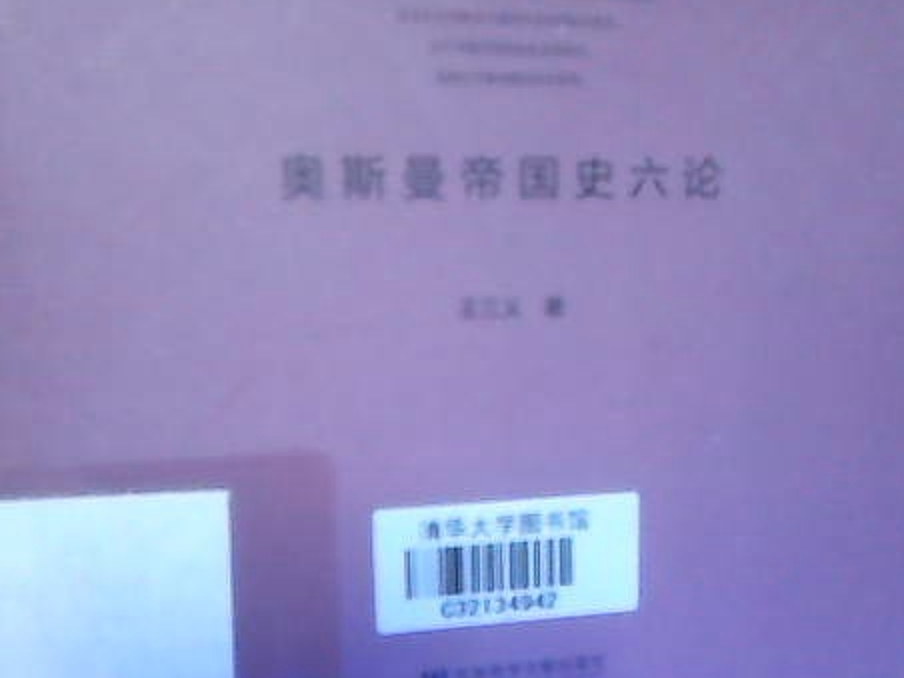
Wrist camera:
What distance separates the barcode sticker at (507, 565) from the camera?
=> About 5.3 inches
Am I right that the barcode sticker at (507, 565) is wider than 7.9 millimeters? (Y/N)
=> Y
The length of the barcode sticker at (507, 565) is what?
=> About 1.6 inches
